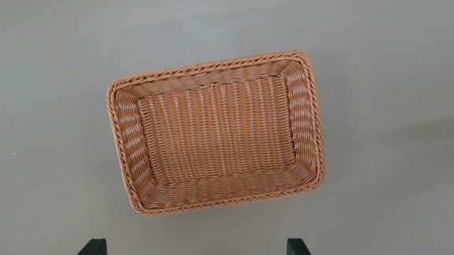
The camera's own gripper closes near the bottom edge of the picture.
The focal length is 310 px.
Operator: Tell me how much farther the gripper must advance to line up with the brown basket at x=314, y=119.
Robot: 34.5cm
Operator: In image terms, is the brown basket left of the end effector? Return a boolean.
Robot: false
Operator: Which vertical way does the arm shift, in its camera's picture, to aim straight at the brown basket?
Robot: up
